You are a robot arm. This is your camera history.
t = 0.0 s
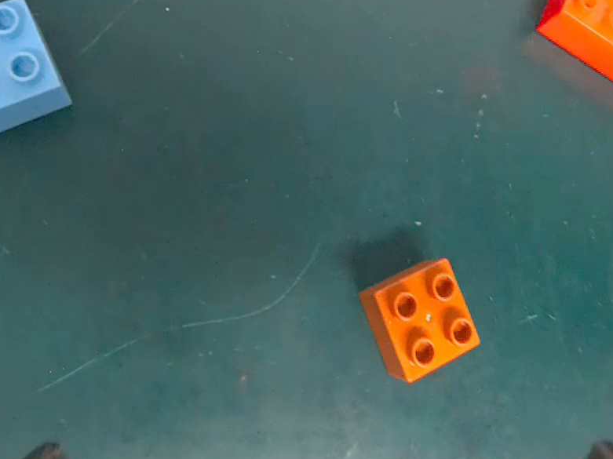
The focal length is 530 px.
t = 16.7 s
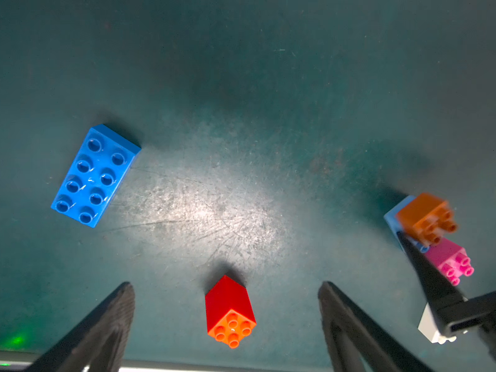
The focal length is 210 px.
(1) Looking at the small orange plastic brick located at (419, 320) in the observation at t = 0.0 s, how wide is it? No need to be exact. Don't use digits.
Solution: three centimetres
